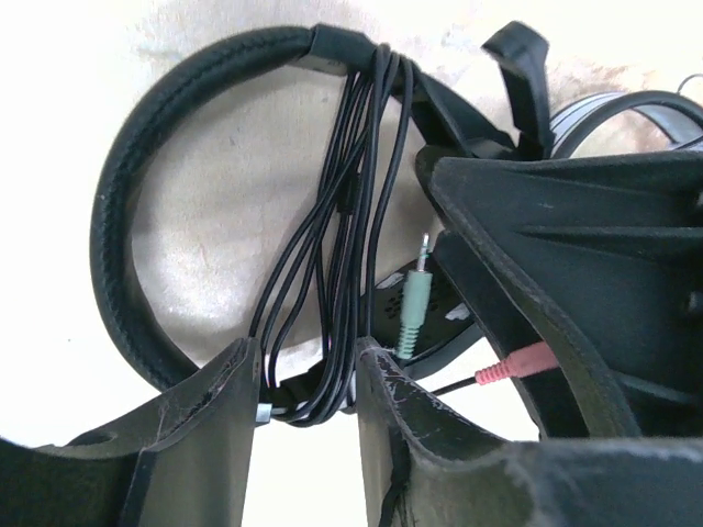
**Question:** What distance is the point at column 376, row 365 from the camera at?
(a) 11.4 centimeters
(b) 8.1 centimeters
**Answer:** a

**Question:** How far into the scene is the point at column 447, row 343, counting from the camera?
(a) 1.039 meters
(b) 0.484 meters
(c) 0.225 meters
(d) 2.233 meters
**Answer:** c

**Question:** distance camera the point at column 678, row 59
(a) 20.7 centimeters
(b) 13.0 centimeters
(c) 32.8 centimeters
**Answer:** c

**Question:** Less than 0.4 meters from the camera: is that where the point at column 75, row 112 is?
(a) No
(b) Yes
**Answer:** b

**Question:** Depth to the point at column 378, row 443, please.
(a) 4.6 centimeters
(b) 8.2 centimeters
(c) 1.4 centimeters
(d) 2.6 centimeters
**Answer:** b

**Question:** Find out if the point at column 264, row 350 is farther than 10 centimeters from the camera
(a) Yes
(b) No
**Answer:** a

